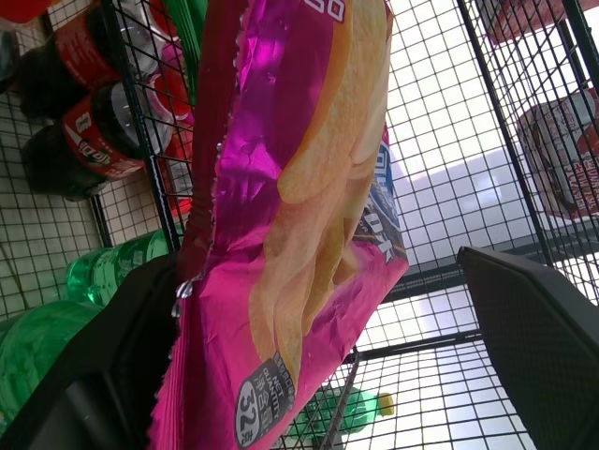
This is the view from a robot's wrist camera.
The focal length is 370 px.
| nearer the camera, the point at (240,394) or the point at (98,265) | The point at (240,394) |
| depth of the point at (241,108) | 0.061 meters |
| the point at (241,216) ↔ the point at (240,394) distance | 0.031 meters |
